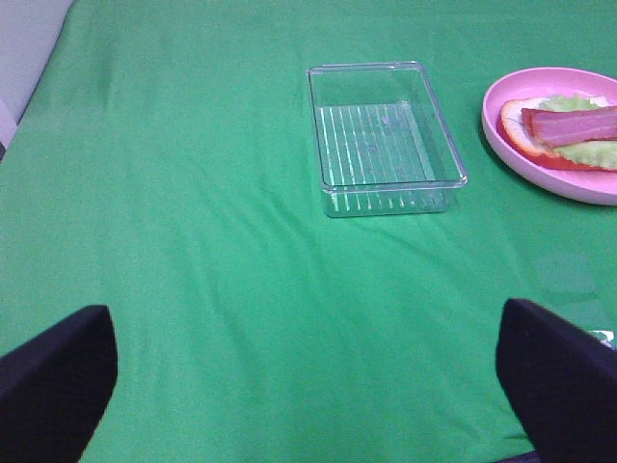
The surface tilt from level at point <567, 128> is 6°.
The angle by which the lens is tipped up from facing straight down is 37°.
